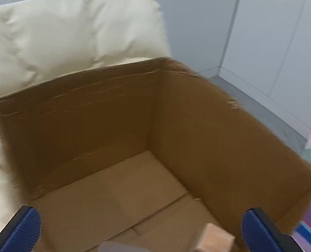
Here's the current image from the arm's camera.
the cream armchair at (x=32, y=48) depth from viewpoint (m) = 0.383
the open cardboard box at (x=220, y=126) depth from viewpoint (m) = 0.338
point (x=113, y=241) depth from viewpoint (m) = 0.346
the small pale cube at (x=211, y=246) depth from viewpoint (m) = 0.322
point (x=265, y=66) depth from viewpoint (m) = 1.406
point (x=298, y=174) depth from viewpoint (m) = 0.255
